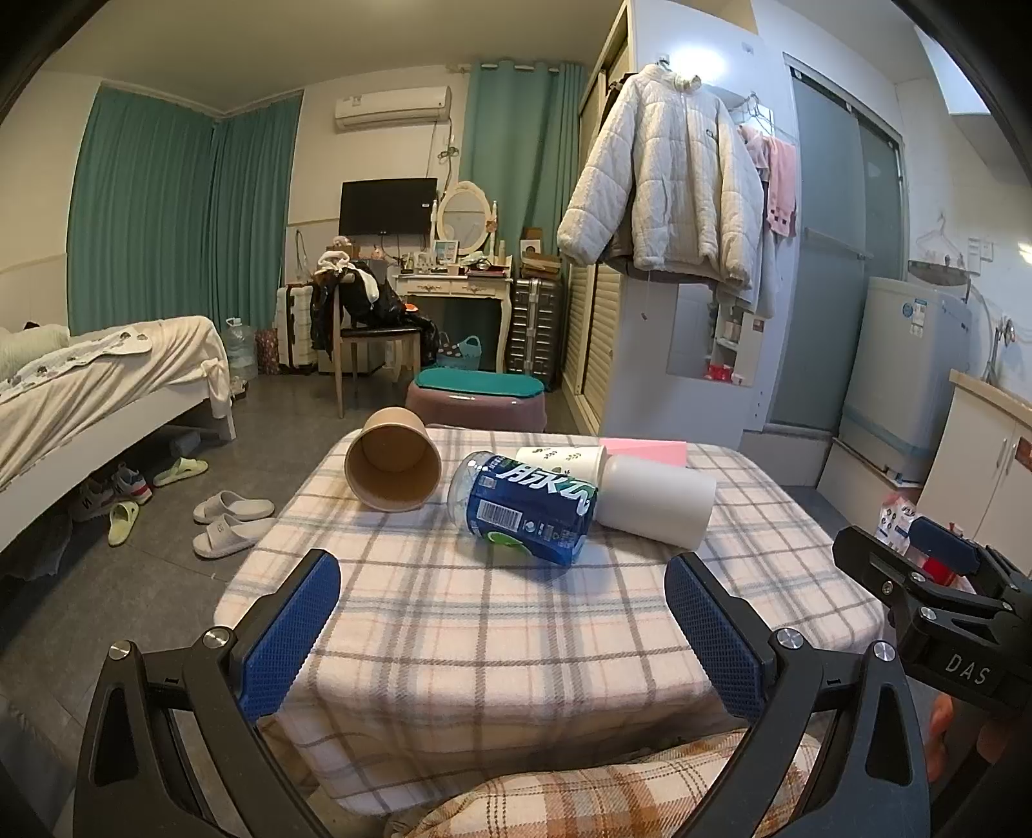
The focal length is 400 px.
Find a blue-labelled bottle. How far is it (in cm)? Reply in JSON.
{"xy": [507, 501], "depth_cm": 29.8}
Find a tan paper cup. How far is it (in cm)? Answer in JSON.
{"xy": [392, 467], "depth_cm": 38.4}
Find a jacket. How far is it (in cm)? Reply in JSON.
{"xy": [668, 152], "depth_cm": 87.8}
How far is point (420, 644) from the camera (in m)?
0.23
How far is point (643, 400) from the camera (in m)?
1.38
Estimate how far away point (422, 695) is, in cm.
19.3
